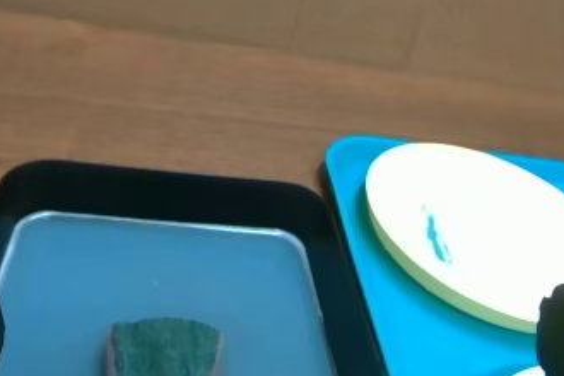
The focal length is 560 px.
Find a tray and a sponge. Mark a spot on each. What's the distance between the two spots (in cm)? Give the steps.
Tray: at (450, 352), depth ~ 31.3 cm
Sponge: at (161, 349), depth ~ 25.7 cm
Offset across the image ~ 15.4 cm
Depth offset = 31.3 - 25.7 = 5.6 cm
Straight-line distance = sqrt(offset across the image**2 + depth offset**2) = sqrt(15.4**2 + 5.6**2) = 16.4 cm
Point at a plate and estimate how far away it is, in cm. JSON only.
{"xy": [484, 231], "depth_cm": 41.7}
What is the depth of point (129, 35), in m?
0.586
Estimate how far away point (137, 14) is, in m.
0.599
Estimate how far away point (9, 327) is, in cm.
26.3
